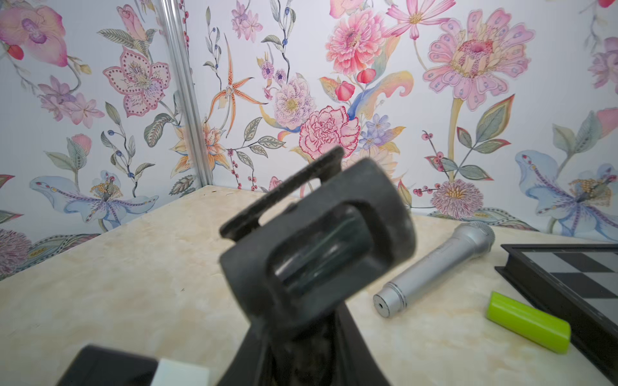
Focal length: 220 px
How far apart, point to point, are the silver microphone at (434, 267) and pixel (282, 128)?
A. 239 mm
B. 448 mm
C. 128 mm
D. 68 mm
B.

Is pixel (99, 263) further away from the camera than the silver microphone at (434, 267)?
A. No
B. Yes
B.

checking depth order, pixel (134, 228) or pixel (235, 35) nearer the camera?
A. pixel (134, 228)
B. pixel (235, 35)
A.

Distance from camera: which is greater, pixel (225, 112) or pixel (528, 135)?
A. pixel (528, 135)
B. pixel (225, 112)
B.

What's farther from the viewpoint: pixel (282, 128) or pixel (378, 328)?
A. pixel (282, 128)
B. pixel (378, 328)
A.

Determine the distance from pixel (225, 112) to pixel (235, 35).
A. 1114 mm
B. 614 mm
C. 338 mm
D. 186 mm
D.

